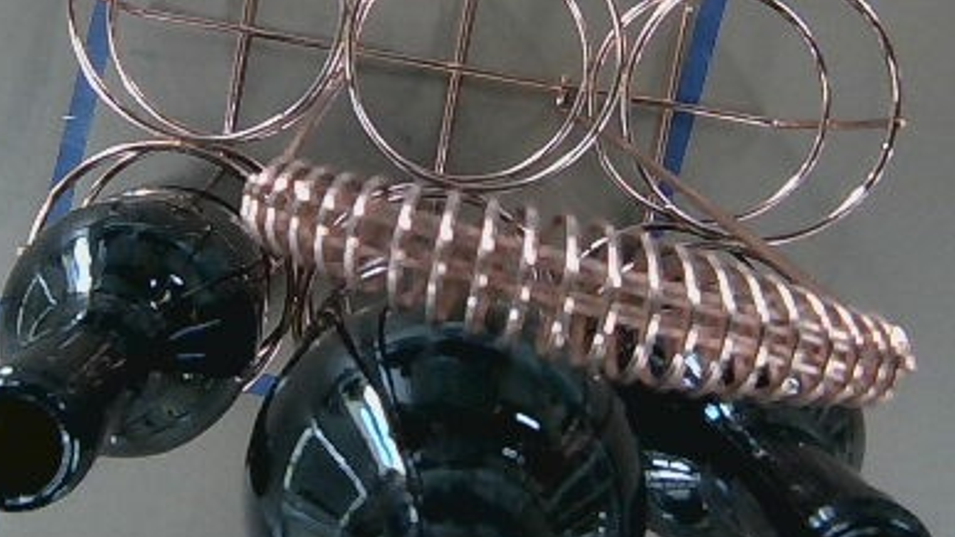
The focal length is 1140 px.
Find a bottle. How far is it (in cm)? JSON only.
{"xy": [134, 300], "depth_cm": 29.0}
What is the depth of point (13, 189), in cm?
47.0
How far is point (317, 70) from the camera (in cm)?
46.4
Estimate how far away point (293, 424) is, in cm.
19.5
